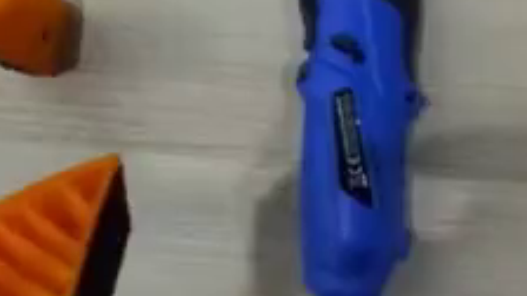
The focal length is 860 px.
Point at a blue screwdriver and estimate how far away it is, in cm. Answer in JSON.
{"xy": [356, 95], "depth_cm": 37.1}
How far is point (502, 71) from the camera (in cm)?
41.0
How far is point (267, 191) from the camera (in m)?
0.411
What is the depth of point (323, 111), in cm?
37.3
